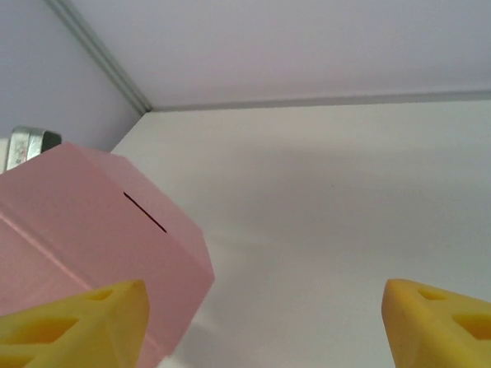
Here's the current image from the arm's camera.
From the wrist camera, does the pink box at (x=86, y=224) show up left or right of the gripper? Left
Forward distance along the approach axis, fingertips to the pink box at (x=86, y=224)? 0.054 metres
